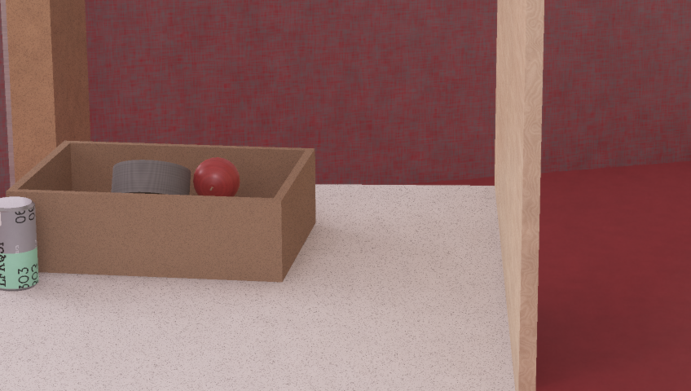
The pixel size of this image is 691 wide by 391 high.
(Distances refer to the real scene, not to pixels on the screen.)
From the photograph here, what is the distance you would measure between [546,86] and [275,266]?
11.528 feet

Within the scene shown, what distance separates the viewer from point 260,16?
5.895m

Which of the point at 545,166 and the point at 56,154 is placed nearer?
the point at 56,154

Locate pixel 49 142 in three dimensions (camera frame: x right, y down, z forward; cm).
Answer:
(-68.6, -12.2, 458.0)

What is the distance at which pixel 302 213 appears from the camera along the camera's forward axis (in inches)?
116.76

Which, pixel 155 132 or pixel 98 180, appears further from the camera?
pixel 155 132

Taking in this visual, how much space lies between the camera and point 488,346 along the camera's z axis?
2556 mm

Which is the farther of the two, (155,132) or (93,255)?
(155,132)

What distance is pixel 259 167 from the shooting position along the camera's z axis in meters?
3.070

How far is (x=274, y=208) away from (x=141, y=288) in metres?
0.220

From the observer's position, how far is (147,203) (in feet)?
9.207

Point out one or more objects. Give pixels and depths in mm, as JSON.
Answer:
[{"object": "can", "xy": [18, 244], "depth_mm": 2763}]

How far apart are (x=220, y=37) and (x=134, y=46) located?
10.14 inches

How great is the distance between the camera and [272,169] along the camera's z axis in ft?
10.065

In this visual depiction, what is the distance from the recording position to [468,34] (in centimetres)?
609.5

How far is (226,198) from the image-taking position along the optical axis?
9.157 feet

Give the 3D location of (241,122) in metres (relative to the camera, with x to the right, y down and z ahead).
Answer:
(-0.313, -0.220, 5.965)

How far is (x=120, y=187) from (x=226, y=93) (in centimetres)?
308.5
